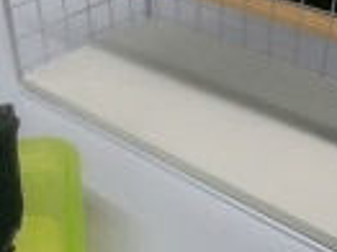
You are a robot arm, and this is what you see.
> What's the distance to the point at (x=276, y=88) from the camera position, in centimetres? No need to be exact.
43 centimetres
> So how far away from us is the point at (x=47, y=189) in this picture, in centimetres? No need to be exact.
32 centimetres
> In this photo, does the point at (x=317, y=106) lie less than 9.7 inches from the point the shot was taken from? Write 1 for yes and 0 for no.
0
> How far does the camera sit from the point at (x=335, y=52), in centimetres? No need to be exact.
48 centimetres
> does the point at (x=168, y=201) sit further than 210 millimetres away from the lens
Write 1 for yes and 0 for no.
1
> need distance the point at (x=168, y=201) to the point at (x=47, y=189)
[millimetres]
74 millimetres
